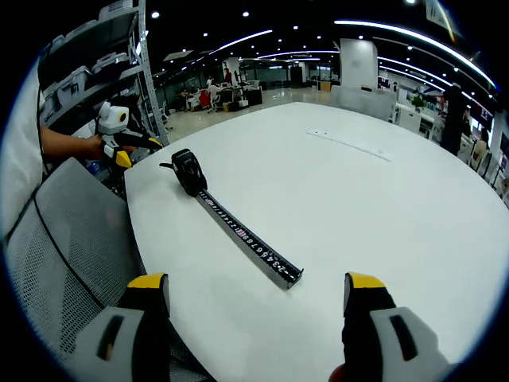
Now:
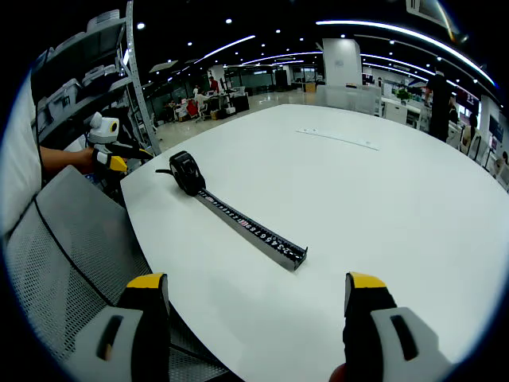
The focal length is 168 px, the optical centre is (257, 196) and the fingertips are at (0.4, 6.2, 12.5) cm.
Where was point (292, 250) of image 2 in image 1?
[287, 269]
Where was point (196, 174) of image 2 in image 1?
[197, 174]
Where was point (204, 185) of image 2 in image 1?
[206, 186]
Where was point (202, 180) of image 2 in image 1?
[204, 180]
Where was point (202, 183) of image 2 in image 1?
[203, 184]
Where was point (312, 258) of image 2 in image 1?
[308, 278]
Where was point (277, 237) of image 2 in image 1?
[273, 253]
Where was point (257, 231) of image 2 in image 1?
[254, 243]
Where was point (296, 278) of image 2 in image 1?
[288, 298]
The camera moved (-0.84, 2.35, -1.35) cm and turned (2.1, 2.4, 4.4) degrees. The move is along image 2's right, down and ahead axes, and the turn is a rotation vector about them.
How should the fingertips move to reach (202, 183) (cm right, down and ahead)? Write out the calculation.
Match in image 1: (203, 184)
Lens distortion: small
Without the rotation = (203, 184) rotated by (-2.1, -2.4, -4.4) degrees = (195, 195)
Disparity in y = 195 - 183 = 12 px
Pixels from centre = 195 - 196 = -1 px
Depth = (focal length * move down - pixels from centre * move ahead) / disparity = (168 * 2.35 - (-1) * (-1.35)) / 12 = (394.8 - 1.35) / 12 = 393.45 / 12 = 32.8 cm
Right of the camera ~ -11.2 cm
Down from the camera ~ -2.7 cm
Offset = (right, down, depth) - fingertips = (-11.2, -2.7, 32.8) - (0.4, 6.2, 12.5) = (-11.6, -8.9, 20.3) cm
Between the fingers? no
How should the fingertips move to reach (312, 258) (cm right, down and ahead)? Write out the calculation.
Match in image 1: (308, 278)
Lens distortion: too large to triangulate
Depth by eye ~ 19.5 cm
Right of the camera ~ 7.0 cm
Down from the camera ~ 7.8 cm
Offset = (right, down, depth) - fingertips = (7.0, 7.8, 19.5) - (0.4, 6.2, 12.5) = (6.6, 1.6, 7.0) cm
Between the fingers? no
